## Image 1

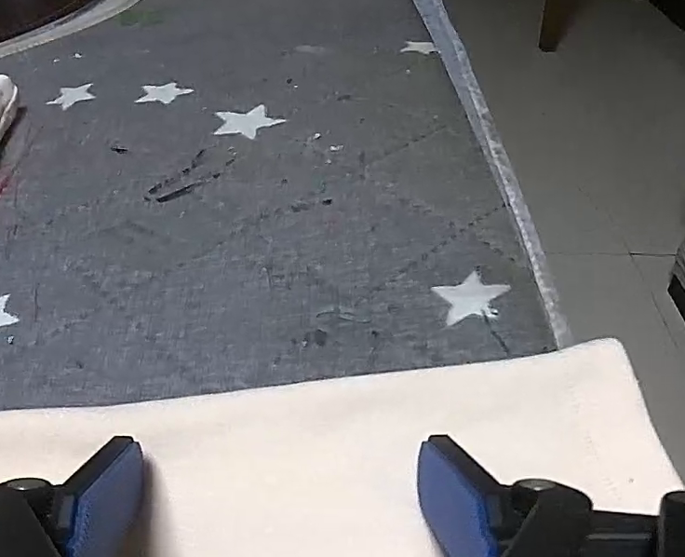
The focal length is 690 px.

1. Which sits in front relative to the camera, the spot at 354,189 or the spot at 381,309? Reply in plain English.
In the depth comparison of the spot at 354,189 and the spot at 381,309, the closer one is the spot at 381,309.
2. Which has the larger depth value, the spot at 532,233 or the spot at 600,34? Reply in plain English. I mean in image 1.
Between the spot at 532,233 and the spot at 600,34, the more distant from the lens is the spot at 600,34.
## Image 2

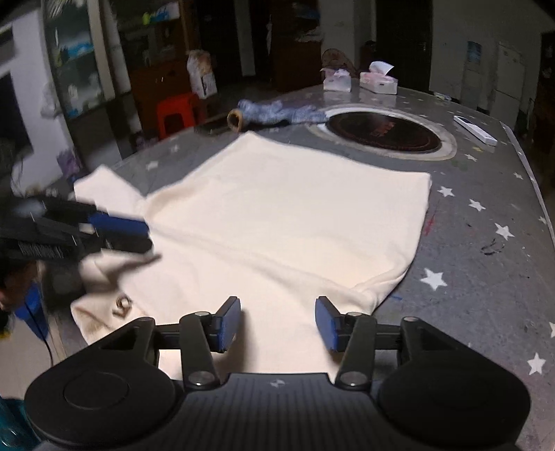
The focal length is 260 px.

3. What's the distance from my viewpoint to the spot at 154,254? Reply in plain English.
Seen from the camera, the spot at 154,254 lies at a depth of 218 millimetres.
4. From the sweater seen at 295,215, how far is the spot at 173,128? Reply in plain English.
Between the sweater seen at 295,215 and the spot at 173,128, the distance is 1948 millimetres.
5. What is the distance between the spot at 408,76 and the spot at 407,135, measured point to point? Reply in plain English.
The spot at 407,135 lies at a distance from the spot at 408,76 of about 4429 millimetres.
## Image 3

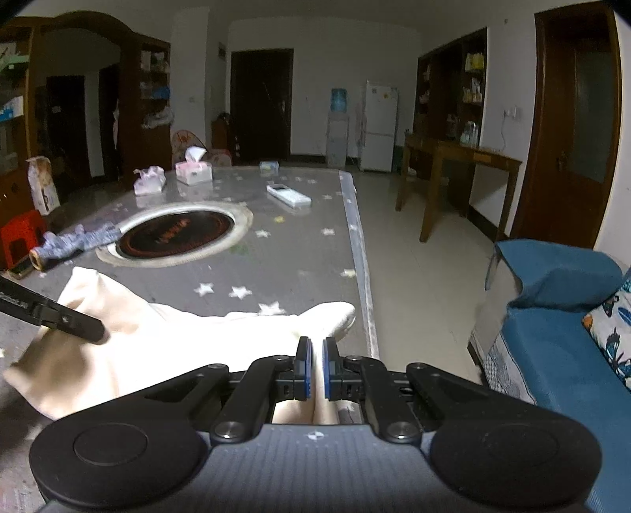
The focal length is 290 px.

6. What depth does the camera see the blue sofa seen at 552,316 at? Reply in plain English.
Relative to the camera, the blue sofa seen at 552,316 sits at a depth of 764 millimetres.
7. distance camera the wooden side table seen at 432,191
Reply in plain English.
The distance from the camera to the wooden side table seen at 432,191 is 1946 millimetres.
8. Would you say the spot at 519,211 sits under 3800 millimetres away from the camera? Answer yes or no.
Yes.
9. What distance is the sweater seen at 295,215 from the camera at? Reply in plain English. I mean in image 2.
From where the picture was taken, the sweater seen at 295,215 is about 248 millimetres away.
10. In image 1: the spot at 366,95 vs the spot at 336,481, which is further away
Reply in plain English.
In terms of distance to the camera, between the spot at 366,95 and the spot at 336,481 the larger belongs to the spot at 366,95.
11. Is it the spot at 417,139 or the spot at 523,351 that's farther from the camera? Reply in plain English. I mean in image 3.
Ranking the spot at 417,139 and the spot at 523,351 by depth, the farther comes out as the spot at 417,139.
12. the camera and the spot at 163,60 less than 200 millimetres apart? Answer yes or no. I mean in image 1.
No.
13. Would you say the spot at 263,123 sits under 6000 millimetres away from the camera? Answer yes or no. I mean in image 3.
Yes.
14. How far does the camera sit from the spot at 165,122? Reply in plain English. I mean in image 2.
The spot at 165,122 appears at a camera distance of 1802 millimetres.
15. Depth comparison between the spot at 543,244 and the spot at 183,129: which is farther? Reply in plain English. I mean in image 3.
Of the spot at 543,244 and the spot at 183,129, the more remote from the camera is the spot at 183,129.
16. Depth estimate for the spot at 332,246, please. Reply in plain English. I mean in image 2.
The estimated depth of the spot at 332,246 from the camera is 212 millimetres.
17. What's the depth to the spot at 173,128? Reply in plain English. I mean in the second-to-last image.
The camera sees the spot at 173,128 at a depth of 1834 millimetres.
